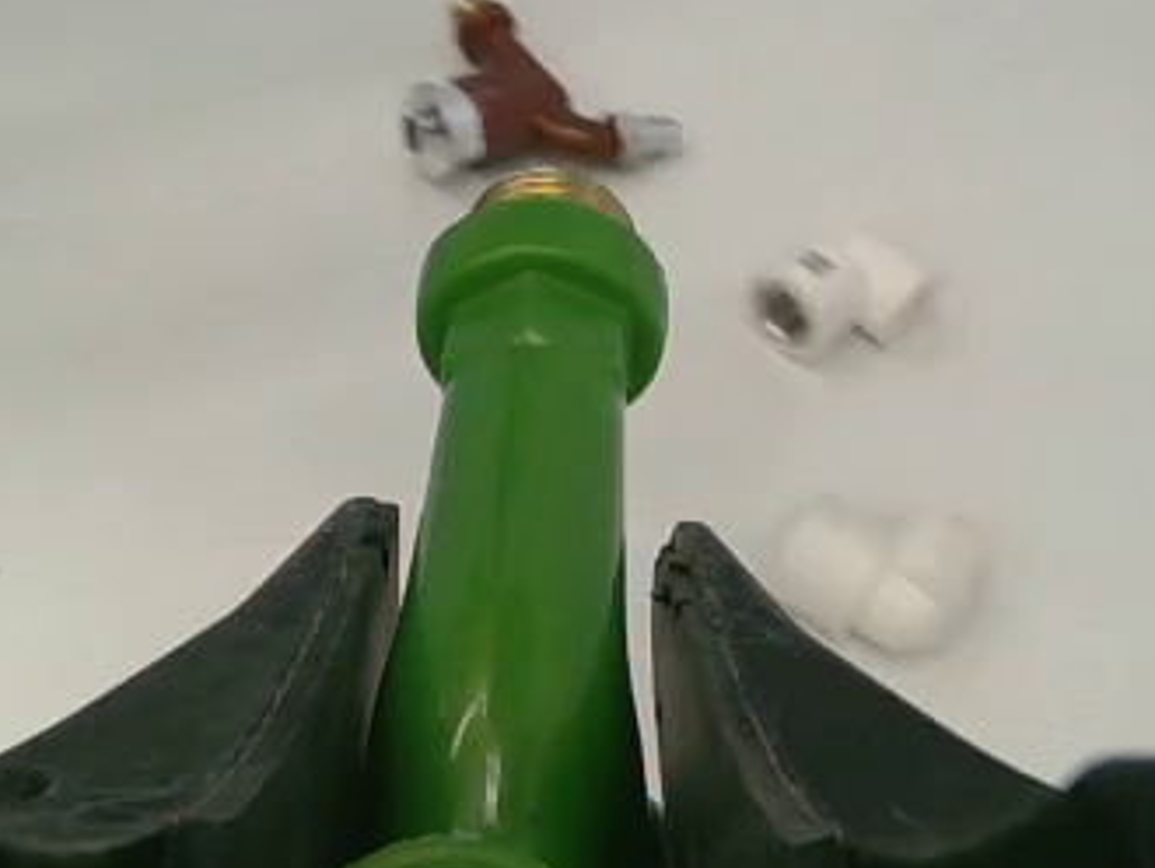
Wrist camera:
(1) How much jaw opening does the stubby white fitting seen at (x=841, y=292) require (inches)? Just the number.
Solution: 1.3
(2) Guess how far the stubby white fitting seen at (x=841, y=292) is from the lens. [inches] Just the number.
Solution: 19.2
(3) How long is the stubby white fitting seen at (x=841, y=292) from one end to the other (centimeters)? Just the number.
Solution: 6.1
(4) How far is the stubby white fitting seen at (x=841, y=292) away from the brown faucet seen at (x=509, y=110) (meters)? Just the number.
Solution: 0.149
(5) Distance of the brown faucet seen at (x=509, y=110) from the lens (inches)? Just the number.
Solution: 21.1
